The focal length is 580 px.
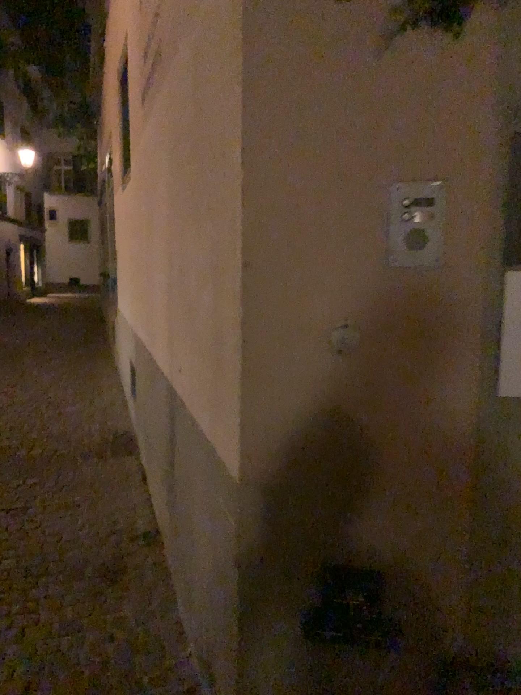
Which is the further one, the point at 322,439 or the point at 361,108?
the point at 322,439

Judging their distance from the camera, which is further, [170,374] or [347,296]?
[170,374]

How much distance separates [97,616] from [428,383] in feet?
5.94

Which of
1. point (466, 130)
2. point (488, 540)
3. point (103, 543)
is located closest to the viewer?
point (466, 130)

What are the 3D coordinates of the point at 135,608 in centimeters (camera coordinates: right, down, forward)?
(-52, 112, 243)

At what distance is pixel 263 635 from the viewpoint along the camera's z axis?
1461mm

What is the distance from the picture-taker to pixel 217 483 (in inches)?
63.9

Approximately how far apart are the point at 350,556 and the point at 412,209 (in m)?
0.82

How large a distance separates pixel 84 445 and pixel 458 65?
3966 millimetres

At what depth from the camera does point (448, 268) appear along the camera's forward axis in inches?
50.1

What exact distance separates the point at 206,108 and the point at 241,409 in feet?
2.87

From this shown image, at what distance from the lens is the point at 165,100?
2.49m

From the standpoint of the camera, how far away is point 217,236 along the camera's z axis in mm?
1544

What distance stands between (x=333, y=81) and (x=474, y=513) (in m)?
1.01

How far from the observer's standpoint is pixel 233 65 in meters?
1.36

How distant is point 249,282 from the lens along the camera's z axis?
1.36m

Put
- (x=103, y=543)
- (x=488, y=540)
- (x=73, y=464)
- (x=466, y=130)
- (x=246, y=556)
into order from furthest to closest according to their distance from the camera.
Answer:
1. (x=73, y=464)
2. (x=103, y=543)
3. (x=246, y=556)
4. (x=488, y=540)
5. (x=466, y=130)

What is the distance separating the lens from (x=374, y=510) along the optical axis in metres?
1.37

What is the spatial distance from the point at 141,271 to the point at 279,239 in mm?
2433

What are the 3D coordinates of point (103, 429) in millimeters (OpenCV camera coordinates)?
(-1308, 745, 4867)

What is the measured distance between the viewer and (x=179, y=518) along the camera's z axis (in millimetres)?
2322

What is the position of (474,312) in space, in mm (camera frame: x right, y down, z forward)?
(471, -60, 1270)
